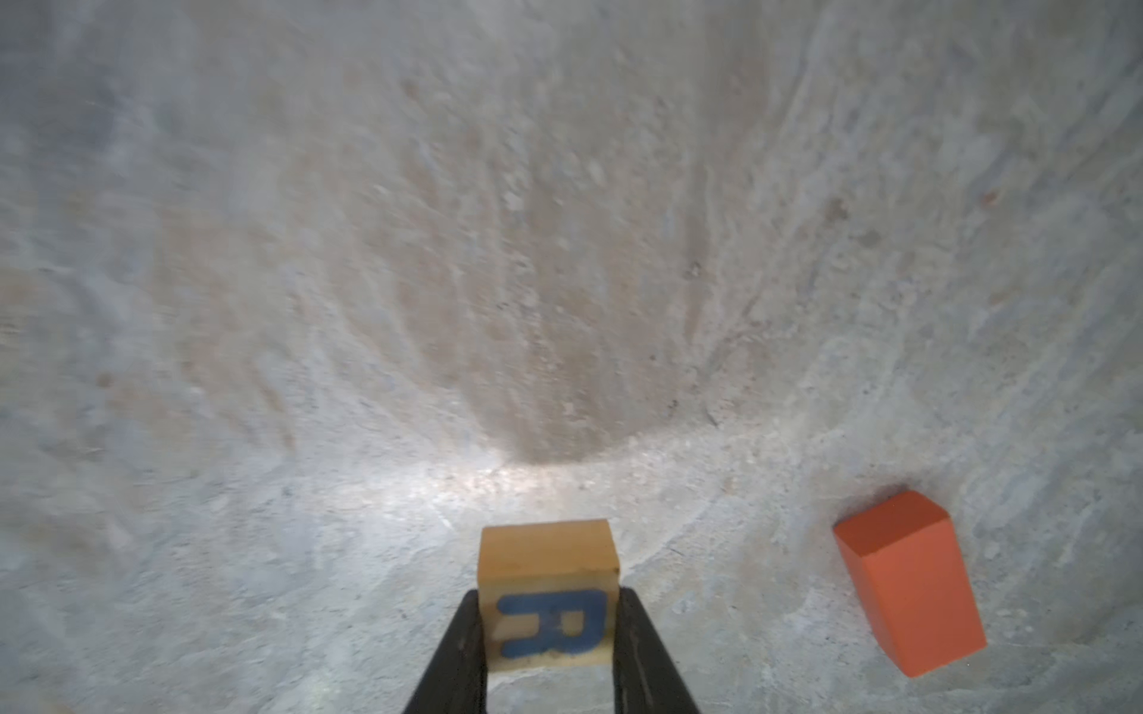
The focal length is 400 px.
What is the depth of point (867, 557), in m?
0.130
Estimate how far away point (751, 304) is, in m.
0.121
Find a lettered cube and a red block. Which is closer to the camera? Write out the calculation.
Lettered cube: pixel (549, 566), depth ~ 8.6 cm
Red block: pixel (899, 546), depth ~ 12.9 cm
Compare the depths: 8.6 < 12.9
Closer to the camera: lettered cube
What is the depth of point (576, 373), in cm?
12.6
